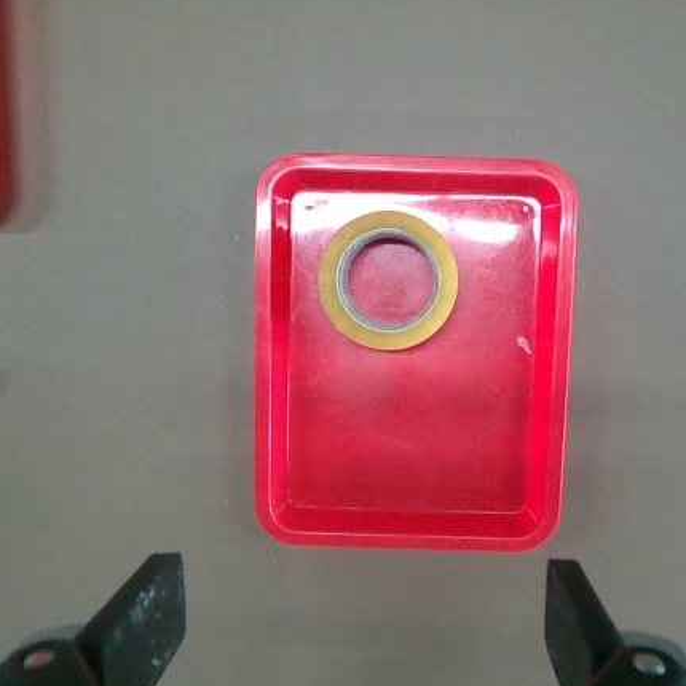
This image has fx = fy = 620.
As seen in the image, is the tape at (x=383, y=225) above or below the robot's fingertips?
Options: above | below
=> above
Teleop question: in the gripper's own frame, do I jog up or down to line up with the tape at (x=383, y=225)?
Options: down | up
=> up
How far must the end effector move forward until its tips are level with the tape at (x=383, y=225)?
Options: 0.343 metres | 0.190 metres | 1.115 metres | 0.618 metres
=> 0.343 metres
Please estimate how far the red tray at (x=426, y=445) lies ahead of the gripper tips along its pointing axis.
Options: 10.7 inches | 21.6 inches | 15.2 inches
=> 15.2 inches
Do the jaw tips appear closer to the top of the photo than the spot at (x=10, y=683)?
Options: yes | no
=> yes
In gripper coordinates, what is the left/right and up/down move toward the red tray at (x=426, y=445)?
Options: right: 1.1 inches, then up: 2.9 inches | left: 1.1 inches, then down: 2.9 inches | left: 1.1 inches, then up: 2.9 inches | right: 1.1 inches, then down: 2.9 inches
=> right: 1.1 inches, then down: 2.9 inches
